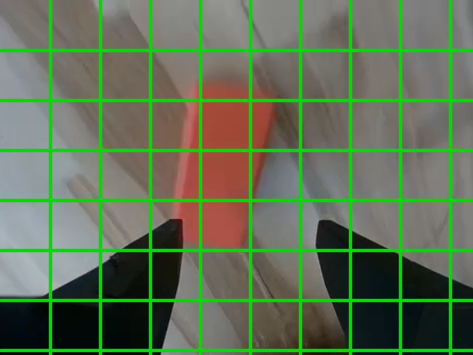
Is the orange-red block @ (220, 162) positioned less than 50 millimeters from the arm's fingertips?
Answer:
Yes
